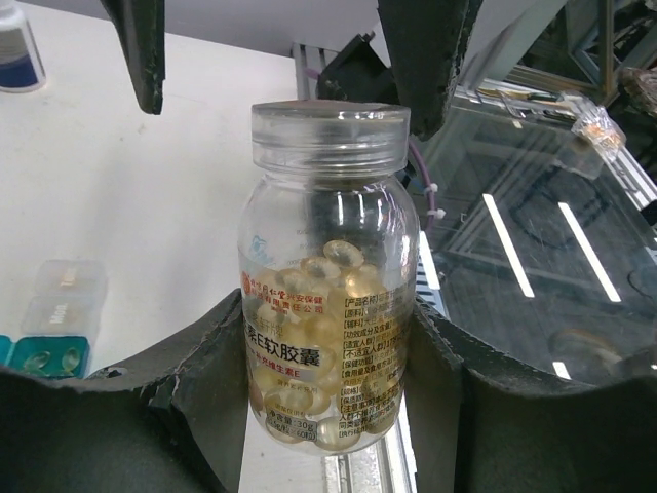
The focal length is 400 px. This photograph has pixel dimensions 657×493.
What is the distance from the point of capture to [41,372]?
0.237 meters

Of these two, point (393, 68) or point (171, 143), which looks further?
point (171, 143)

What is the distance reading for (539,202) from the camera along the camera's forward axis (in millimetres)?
521

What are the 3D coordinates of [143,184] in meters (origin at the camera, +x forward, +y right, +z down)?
(0.367, -0.170, -0.061)

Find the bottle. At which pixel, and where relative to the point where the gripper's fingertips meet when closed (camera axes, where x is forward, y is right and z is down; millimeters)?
(329, 288), offset (-54, 0, -9)

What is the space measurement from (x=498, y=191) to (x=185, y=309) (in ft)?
1.321

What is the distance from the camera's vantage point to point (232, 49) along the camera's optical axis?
543 millimetres

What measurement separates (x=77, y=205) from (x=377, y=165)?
331 millimetres

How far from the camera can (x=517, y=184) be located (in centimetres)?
53.4

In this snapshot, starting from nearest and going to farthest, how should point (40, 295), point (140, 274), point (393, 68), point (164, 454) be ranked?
1. point (164, 454)
2. point (393, 68)
3. point (40, 295)
4. point (140, 274)

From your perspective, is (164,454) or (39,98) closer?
(164,454)

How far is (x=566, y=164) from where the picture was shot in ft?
1.962

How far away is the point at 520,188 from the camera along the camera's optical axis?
529mm

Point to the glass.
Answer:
(534, 247)

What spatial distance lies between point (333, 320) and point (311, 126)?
1.78 inches

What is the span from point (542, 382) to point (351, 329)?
0.045 meters

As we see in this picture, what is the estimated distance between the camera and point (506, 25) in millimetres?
297

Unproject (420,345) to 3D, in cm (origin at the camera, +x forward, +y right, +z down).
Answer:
(10.8, 2.5, 2.6)

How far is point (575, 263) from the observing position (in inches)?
18.40
